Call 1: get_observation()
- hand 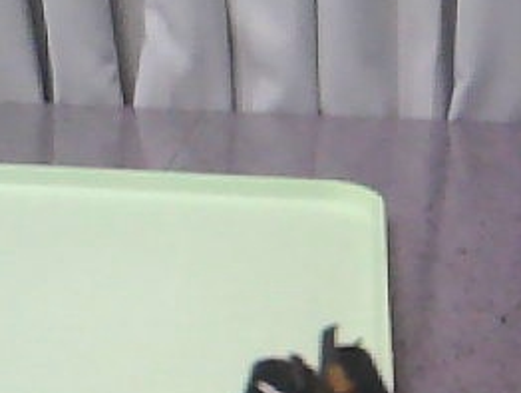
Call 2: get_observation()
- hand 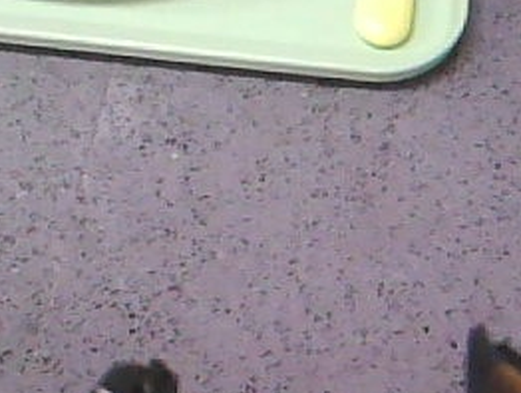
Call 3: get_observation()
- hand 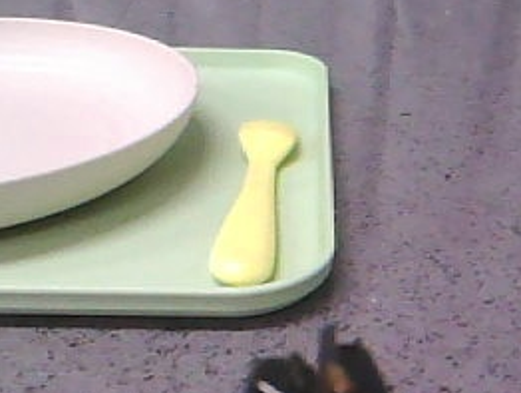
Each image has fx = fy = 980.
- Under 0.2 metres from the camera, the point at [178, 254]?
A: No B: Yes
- A: No
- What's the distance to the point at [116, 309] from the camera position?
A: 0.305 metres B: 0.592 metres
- A: 0.305 metres
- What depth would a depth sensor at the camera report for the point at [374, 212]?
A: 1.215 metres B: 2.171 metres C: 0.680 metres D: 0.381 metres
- D: 0.381 metres
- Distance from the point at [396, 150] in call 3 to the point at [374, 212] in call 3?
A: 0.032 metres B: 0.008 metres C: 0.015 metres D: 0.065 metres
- D: 0.065 metres
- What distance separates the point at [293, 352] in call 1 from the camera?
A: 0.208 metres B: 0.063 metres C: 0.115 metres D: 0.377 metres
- D: 0.377 metres
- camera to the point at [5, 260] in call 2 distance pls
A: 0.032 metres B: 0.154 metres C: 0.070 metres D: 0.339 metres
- D: 0.339 metres
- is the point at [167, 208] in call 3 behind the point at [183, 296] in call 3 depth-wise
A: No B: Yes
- B: Yes
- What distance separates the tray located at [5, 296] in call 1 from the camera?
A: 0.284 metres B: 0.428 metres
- B: 0.428 metres
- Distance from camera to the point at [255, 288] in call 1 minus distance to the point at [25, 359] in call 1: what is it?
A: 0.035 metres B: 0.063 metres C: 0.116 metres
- B: 0.063 metres
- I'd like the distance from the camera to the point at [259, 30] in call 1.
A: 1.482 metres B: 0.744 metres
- B: 0.744 metres
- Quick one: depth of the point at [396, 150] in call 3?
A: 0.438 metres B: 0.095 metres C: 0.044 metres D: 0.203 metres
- A: 0.438 metres
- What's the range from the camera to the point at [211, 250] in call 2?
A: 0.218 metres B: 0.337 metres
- B: 0.337 metres
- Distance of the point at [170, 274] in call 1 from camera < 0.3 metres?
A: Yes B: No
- B: No
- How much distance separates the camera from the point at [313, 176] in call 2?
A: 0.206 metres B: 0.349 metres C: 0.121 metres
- B: 0.349 metres
